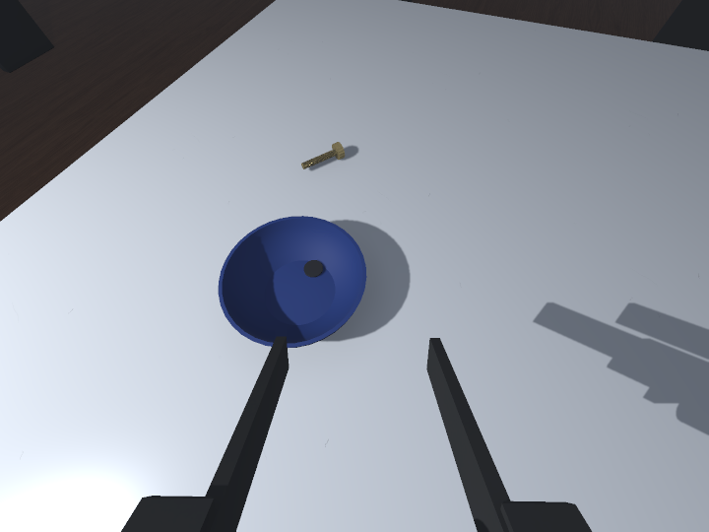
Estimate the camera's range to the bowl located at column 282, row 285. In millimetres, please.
about 283 mm

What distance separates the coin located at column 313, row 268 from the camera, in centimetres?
about 28.8 cm

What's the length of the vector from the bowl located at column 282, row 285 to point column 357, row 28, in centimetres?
about 50.5 cm

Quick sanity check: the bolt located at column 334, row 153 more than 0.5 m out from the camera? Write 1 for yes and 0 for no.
0

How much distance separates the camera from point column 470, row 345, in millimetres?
about 257 mm

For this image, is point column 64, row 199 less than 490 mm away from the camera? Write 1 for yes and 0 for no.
1

